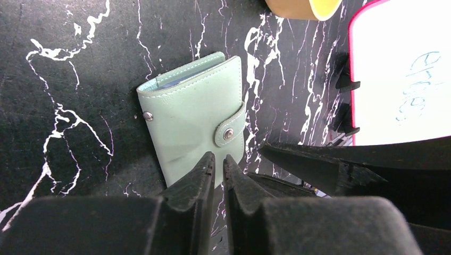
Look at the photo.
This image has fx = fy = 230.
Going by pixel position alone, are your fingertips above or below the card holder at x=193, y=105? below
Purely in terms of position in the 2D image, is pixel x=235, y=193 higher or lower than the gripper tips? lower
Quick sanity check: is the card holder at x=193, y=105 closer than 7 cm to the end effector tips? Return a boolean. true
